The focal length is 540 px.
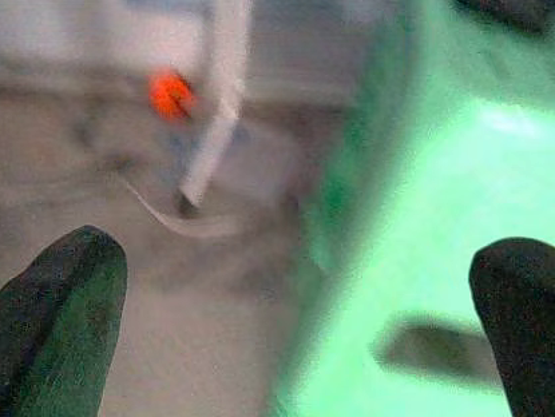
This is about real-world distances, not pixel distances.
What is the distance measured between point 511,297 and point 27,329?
7.3 centimetres

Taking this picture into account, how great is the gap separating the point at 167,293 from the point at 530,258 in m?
0.767

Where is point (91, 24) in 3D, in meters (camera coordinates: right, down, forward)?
(-0.333, -0.328, 0.954)

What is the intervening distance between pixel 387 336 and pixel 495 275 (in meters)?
0.382

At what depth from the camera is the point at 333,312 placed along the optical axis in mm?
458

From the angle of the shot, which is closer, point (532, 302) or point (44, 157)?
point (532, 302)

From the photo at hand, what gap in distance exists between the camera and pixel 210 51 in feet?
3.221

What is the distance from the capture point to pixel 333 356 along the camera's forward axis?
48.9cm

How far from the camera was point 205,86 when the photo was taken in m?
1.049

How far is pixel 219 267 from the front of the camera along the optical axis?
85.0cm

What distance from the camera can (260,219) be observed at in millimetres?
910

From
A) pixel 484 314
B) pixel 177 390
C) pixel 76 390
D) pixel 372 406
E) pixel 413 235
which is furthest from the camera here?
pixel 177 390

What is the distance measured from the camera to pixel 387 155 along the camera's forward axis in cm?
37.0

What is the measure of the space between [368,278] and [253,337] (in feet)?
1.355

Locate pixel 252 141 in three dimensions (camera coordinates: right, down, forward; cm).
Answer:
(-4.9, -12.6, 101.9)

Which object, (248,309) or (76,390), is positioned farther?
(248,309)

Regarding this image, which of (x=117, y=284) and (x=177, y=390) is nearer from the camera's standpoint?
(x=117, y=284)

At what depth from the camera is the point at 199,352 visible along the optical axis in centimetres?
76.8

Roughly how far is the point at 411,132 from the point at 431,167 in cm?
2.5

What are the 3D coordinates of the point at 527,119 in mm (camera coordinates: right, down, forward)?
(139, -49, 306)

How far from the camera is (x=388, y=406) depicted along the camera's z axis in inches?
20.95

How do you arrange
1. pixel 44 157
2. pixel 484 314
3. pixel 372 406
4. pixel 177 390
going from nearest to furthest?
pixel 484 314, pixel 372 406, pixel 177 390, pixel 44 157
